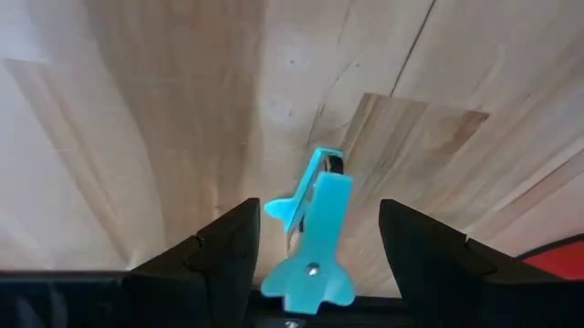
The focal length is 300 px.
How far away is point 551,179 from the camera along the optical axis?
13.4cm

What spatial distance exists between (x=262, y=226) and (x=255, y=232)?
59 mm

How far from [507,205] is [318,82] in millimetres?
123

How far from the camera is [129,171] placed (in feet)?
0.394

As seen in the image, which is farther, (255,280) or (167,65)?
(255,280)

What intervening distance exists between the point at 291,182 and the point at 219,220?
0.158ft

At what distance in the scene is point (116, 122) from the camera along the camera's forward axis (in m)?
0.102

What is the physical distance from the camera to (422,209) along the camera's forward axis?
0.486ft

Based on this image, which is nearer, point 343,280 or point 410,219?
point 410,219

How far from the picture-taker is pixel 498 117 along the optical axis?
107 millimetres

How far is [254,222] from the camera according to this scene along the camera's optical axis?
0.093 meters

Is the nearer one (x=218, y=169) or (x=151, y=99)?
(x=151, y=99)

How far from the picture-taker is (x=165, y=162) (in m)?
0.117

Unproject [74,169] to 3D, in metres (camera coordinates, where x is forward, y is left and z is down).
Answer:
(0.118, 0.089, 0.001)

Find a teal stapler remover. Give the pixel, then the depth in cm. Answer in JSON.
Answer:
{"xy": [310, 231], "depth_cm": 10.0}

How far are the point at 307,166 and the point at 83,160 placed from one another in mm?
88

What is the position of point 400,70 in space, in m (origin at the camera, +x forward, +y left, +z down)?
(0.091, -0.033, -0.030)

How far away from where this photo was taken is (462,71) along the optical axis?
0.092 meters
